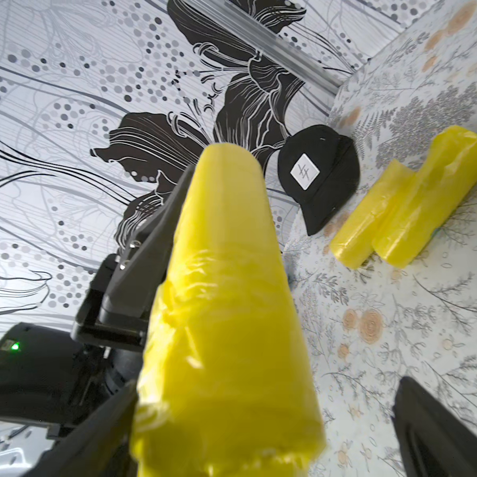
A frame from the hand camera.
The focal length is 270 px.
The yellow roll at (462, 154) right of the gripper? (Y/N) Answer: Y.
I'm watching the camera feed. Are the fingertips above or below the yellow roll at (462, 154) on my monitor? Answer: Below.
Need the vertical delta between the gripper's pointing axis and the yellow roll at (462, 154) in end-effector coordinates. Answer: 1.7 inches up.
